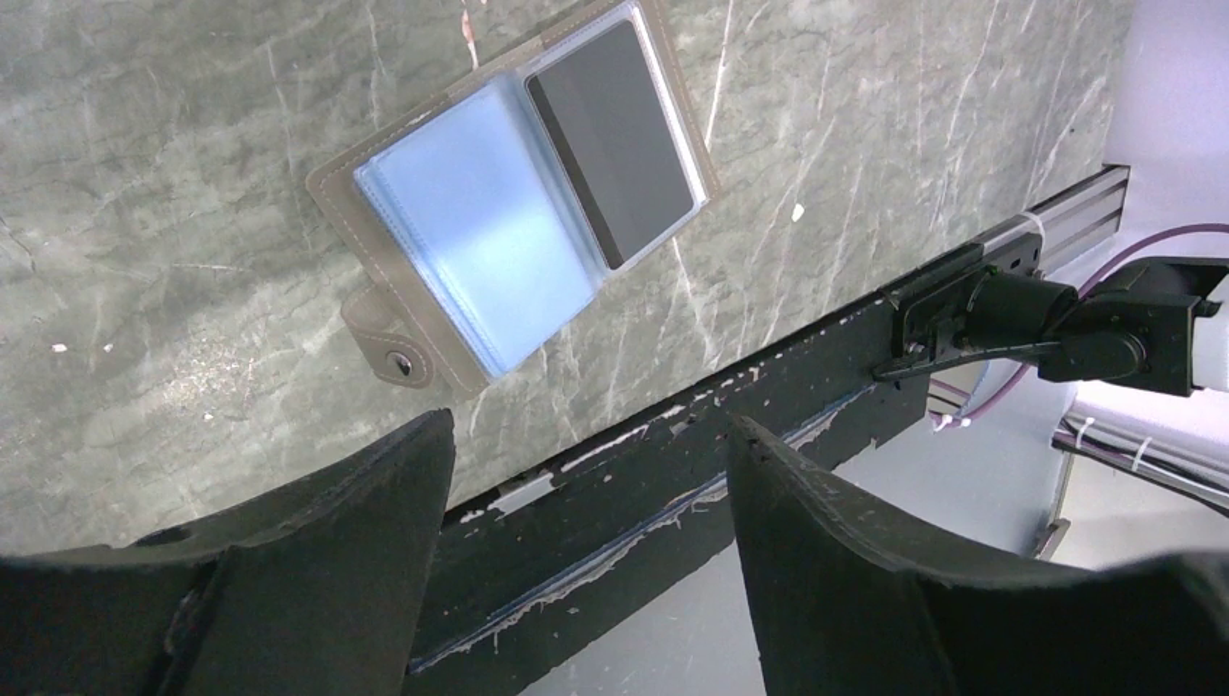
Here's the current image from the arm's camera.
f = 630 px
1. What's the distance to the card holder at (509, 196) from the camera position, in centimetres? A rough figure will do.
23 cm
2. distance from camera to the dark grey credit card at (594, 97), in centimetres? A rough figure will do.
24 cm
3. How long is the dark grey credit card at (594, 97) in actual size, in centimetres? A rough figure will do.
8 cm
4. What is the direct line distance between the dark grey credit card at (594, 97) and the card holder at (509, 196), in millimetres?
53 mm
